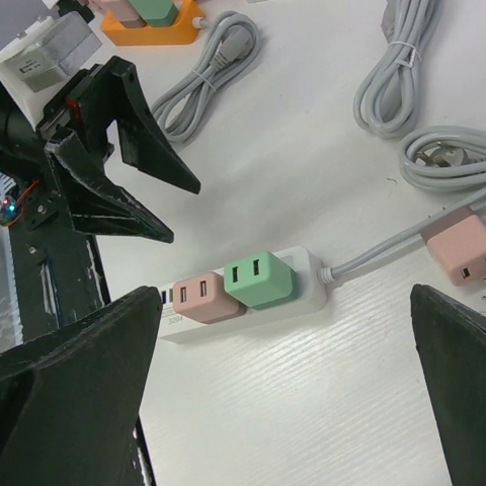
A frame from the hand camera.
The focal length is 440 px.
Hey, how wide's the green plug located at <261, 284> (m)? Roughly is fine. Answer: 0.05m
